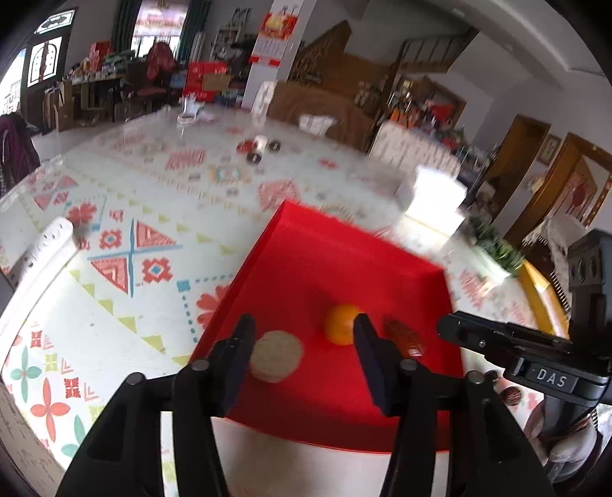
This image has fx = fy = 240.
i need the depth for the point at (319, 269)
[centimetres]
25.6 cm
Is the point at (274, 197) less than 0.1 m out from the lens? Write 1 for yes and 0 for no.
0
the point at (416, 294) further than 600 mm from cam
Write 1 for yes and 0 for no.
0
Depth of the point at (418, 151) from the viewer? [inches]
32.0 in
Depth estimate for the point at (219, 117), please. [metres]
0.567 m
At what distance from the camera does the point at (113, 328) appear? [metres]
0.140 m
